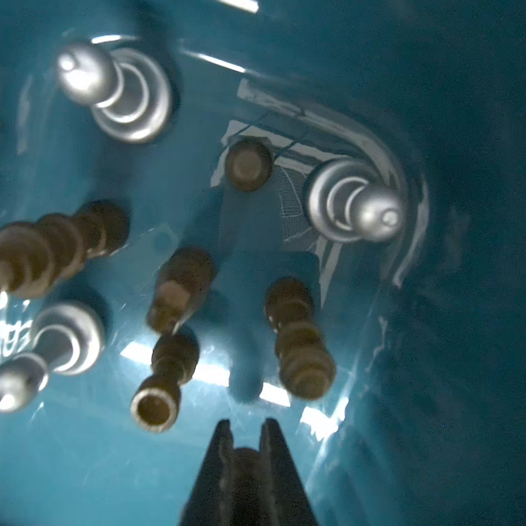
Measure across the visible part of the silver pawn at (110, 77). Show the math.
Real size ~ 3.5 cm
Endpoints: (72, 42), (164, 128)
Size in the image = sqrt((164 - 72)**2 + (128 - 42)**2) = 126 px
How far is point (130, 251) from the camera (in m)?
0.119
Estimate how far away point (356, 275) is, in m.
0.122
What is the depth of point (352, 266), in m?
0.121
